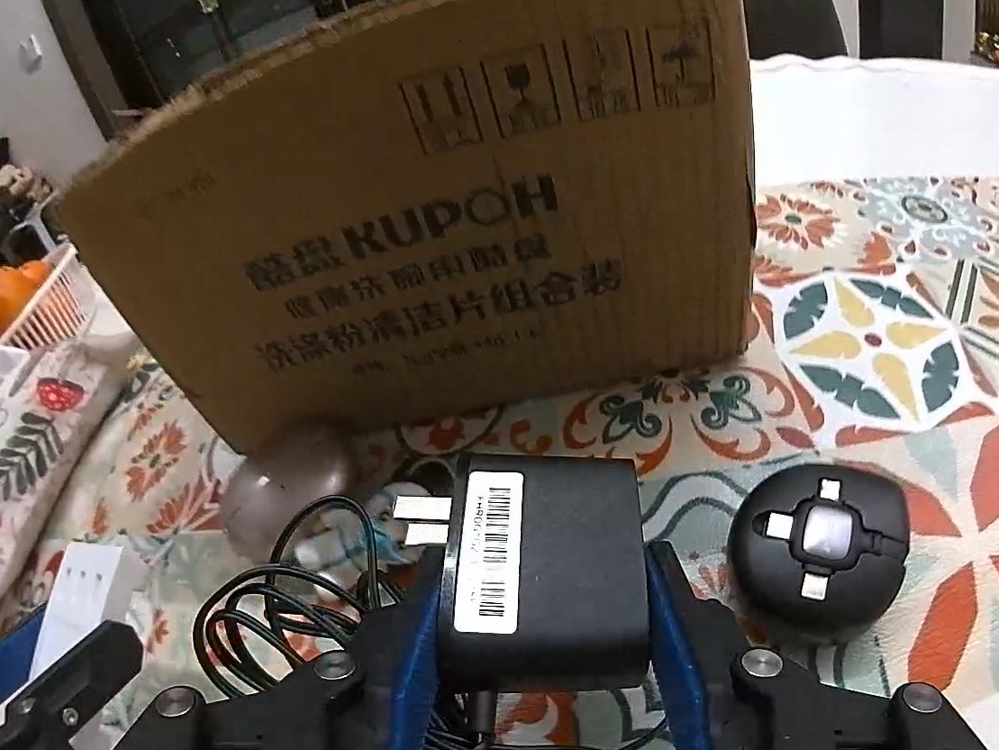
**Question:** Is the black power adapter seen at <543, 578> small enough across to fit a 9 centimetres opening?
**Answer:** yes

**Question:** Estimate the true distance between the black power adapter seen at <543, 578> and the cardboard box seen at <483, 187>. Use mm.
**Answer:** 106 millimetres

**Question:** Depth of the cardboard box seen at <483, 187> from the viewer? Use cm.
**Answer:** 14.6 centimetres

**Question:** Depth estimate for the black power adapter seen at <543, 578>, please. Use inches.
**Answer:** 4.1 inches

